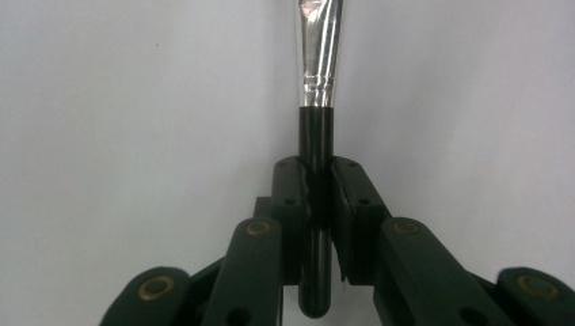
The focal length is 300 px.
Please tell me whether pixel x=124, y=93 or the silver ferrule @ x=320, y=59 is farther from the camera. pixel x=124, y=93
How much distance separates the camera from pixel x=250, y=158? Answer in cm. about 11.2 centimeters
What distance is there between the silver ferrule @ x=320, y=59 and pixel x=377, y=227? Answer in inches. about 1.9 inches
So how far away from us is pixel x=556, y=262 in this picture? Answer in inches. about 4.8 inches
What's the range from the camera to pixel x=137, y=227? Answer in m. about 0.109 meters
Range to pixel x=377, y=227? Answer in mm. about 71 millimeters
